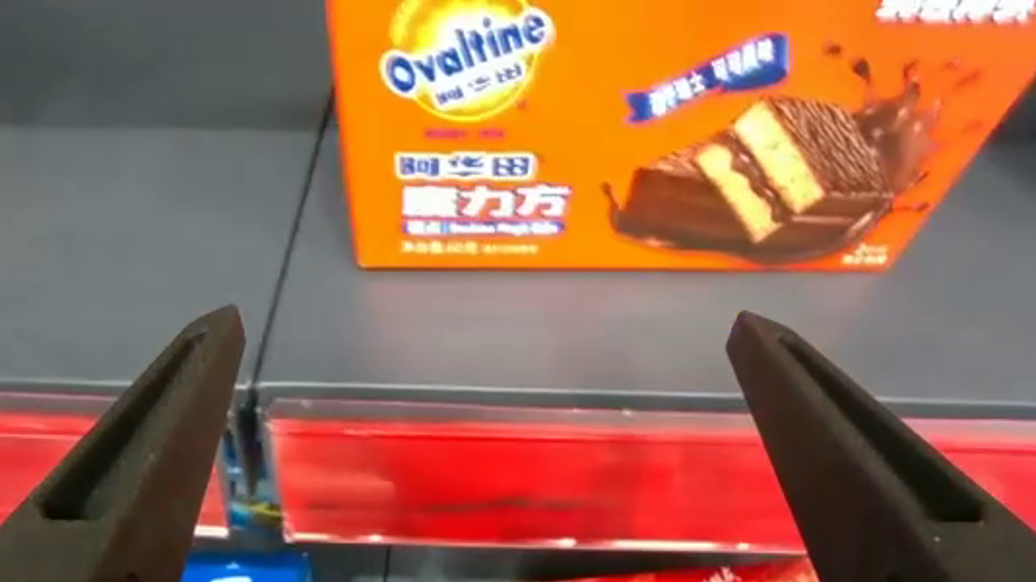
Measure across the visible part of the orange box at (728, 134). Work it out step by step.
True size ≈ 17.5 cm
Endpoints: (342, 134), (986, 134)
Apparent size = 986 - 342 = 644 px
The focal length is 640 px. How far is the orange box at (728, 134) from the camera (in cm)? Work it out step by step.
Depth = focal length × true size / apparent size = 640 × 17.5 / 644 = 17.4 cm
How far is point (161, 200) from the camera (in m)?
0.237
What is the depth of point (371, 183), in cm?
18.4
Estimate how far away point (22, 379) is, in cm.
18.8
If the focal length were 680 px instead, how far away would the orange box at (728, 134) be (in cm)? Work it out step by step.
Depth = focal length × true size / apparent size = 680 × 17.5 / 644 = 18.5 cm
